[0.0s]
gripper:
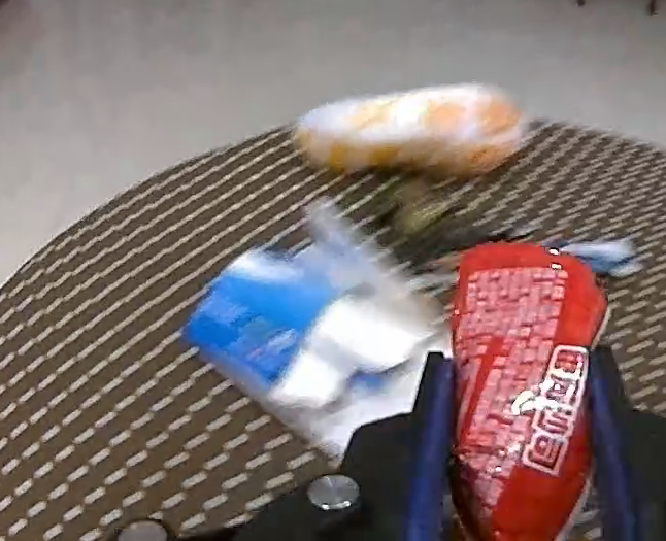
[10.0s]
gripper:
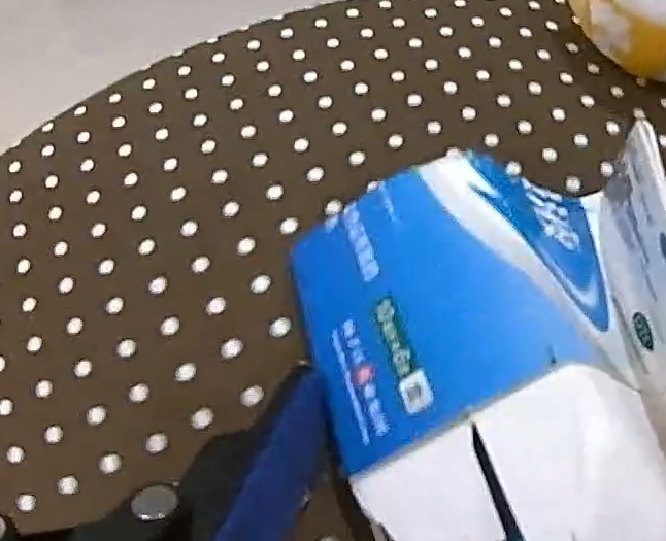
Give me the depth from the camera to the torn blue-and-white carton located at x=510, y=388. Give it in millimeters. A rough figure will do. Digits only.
95
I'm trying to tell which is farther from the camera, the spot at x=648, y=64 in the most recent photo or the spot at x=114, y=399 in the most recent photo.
spot at x=648, y=64 in the most recent photo
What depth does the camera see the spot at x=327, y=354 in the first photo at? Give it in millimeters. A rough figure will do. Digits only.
245
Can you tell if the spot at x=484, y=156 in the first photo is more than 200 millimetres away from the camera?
yes
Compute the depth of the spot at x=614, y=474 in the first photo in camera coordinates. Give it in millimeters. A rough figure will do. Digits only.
83
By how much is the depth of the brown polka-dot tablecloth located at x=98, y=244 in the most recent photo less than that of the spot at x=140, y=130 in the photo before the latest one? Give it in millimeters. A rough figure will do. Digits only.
1534
